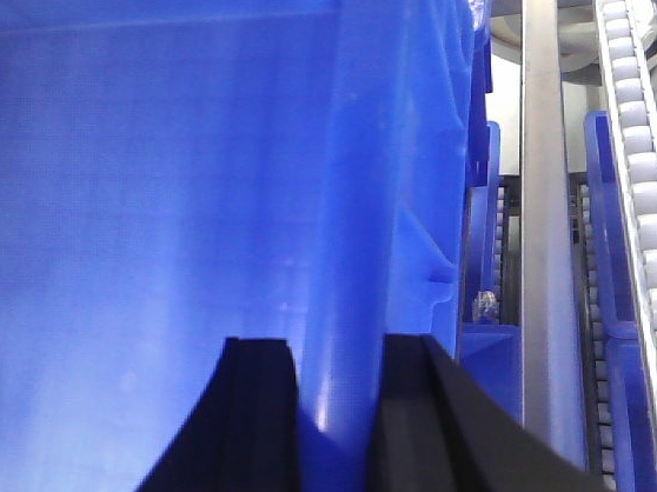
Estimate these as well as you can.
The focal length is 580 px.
Distance from camera: which is greater, the steel beam @ (542, 190) or the point at (217, 483)?
the steel beam @ (542, 190)
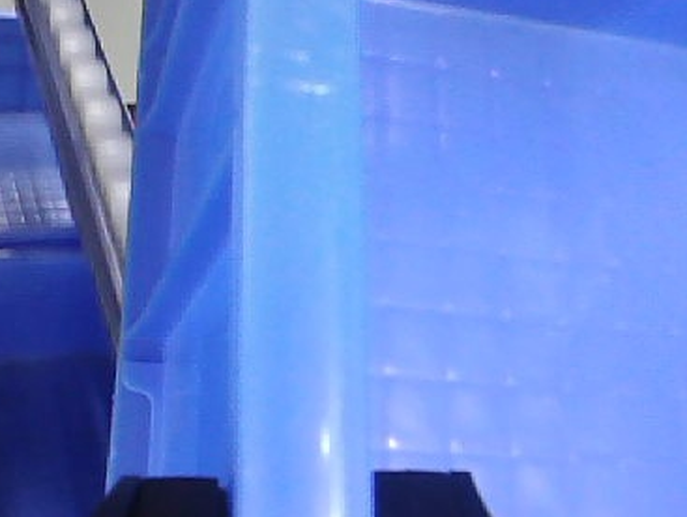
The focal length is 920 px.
Distance from camera: which is greater, the point at (532, 326) or the point at (255, 270)?
the point at (532, 326)
